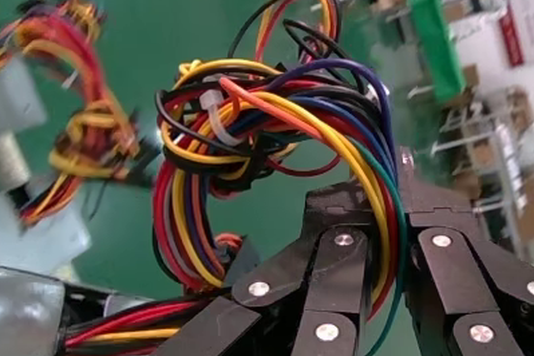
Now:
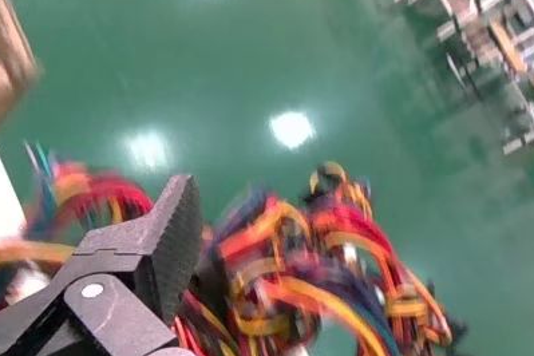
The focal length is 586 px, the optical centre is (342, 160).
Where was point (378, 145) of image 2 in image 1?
out of view
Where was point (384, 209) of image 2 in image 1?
[179, 49]
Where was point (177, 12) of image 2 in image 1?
out of view
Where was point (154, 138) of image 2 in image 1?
out of view
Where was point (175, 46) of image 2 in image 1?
out of view
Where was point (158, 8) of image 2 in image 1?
out of view
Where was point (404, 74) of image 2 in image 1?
out of view
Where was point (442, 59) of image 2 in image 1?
out of view
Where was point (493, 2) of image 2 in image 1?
out of view
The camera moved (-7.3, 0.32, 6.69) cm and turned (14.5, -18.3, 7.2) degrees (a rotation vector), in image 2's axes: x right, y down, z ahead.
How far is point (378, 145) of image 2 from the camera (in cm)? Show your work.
Match in image 1: out of view, so can't triangulate
Estimated depth ≈ 286.4 cm
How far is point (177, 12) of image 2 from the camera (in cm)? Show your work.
Match in image 1: out of view, so can't triangulate
Estimated depth ≈ 213.1 cm
